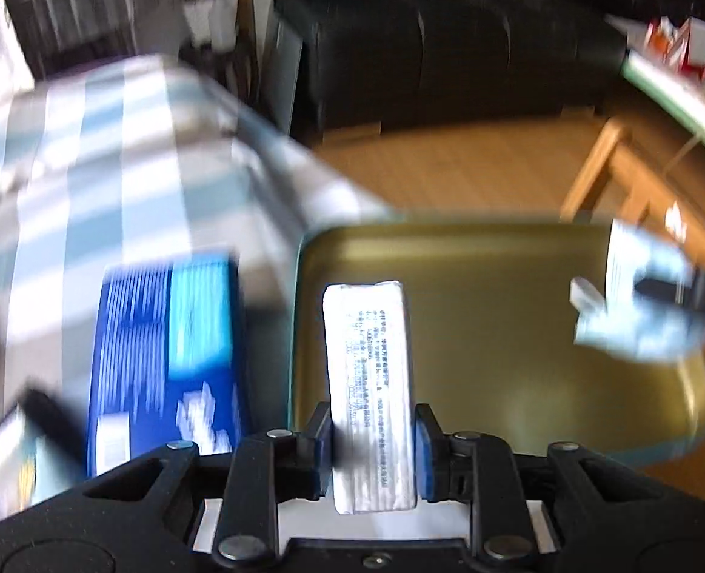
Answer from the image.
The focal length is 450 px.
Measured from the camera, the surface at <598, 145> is 37.5 cm away.
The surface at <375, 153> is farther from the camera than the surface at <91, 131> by 60.9 cm.
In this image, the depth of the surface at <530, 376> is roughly 29.7 cm.
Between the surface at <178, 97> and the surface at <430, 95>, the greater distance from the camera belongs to the surface at <430, 95>.
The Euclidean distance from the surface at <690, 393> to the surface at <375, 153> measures 94.9 cm.
